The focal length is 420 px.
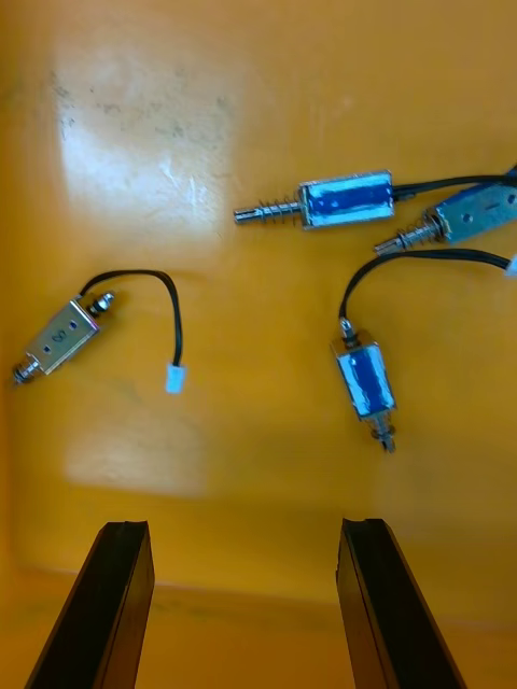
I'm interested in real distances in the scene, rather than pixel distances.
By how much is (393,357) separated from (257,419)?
60 millimetres

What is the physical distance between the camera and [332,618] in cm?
19.5

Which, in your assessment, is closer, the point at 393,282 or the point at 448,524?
the point at 393,282

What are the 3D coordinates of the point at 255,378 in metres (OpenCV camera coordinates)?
(0.003, 0.018, 0.171)

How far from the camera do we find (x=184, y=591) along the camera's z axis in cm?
20.0

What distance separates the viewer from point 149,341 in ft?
0.55

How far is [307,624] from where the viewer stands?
0.19 m

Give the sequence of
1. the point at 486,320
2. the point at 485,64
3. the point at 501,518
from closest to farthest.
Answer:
the point at 485,64 < the point at 486,320 < the point at 501,518

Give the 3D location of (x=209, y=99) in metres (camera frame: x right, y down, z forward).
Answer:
(-0.013, -0.081, 0.145)

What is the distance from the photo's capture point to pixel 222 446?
18.0 centimetres

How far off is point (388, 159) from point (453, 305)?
5.9cm

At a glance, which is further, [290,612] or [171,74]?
[290,612]

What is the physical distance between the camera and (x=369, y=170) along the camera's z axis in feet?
0.49

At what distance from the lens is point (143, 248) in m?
0.16

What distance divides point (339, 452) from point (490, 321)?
0.259ft

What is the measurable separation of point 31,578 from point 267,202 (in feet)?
0.66

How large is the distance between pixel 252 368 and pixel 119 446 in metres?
0.07

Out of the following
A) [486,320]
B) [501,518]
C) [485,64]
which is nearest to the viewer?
[485,64]

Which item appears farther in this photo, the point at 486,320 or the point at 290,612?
the point at 290,612

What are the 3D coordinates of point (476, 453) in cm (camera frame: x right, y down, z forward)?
(9.5, 5.0, 17.6)

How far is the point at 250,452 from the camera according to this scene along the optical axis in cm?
18.0

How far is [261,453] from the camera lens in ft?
0.59

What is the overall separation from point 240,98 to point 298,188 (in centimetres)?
3.8
